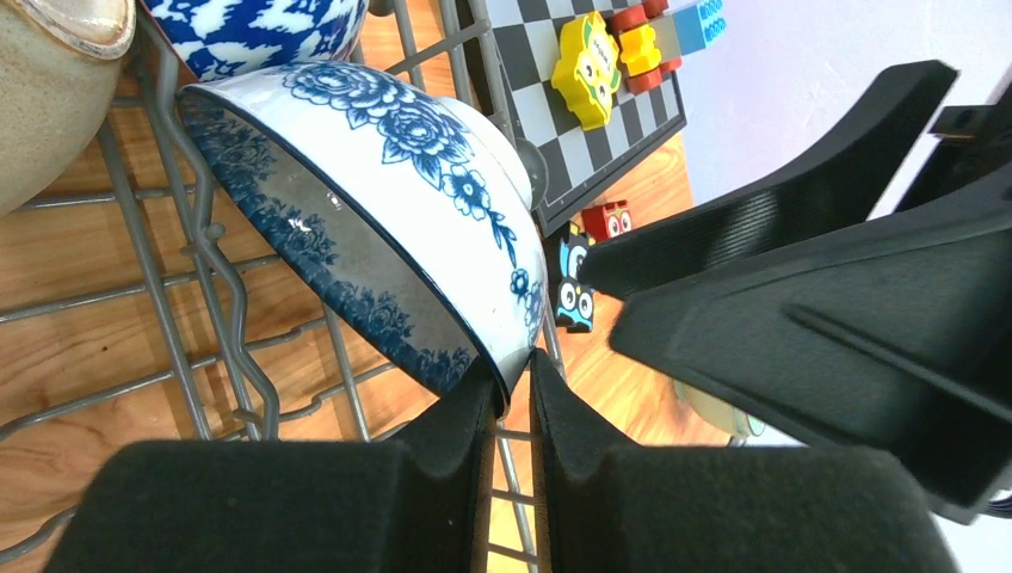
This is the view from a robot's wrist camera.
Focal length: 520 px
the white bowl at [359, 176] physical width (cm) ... 8
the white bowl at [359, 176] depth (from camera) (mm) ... 95
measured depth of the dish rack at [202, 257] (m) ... 0.17
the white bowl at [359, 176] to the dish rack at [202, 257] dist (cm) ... 11
